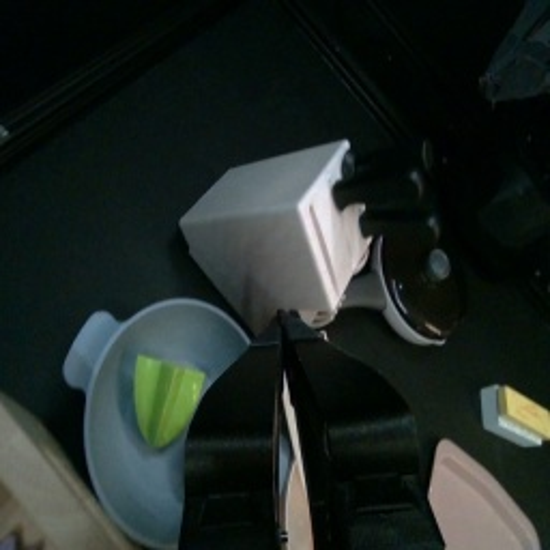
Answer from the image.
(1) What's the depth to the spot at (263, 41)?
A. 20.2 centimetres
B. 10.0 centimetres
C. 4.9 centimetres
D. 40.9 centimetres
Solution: D
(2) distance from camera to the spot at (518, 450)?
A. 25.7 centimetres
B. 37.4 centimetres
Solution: B
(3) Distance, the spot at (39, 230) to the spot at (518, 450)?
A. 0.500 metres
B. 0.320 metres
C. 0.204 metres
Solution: A
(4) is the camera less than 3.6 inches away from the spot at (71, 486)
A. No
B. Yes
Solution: A
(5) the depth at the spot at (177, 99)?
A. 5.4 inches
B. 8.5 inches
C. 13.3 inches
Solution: C
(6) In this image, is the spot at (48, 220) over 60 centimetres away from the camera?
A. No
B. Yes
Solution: A
